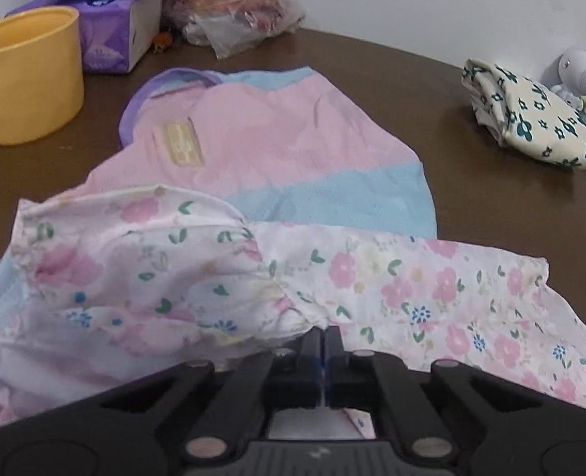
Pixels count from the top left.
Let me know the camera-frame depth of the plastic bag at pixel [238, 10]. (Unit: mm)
357 millimeters
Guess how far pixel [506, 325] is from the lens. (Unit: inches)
7.5 inches
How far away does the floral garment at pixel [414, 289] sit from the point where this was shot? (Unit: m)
0.185 meters
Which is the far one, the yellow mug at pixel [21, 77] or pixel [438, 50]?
pixel [438, 50]
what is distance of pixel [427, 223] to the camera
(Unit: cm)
23.8 centimeters
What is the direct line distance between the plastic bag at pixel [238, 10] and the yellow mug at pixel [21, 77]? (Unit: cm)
24.4 centimeters
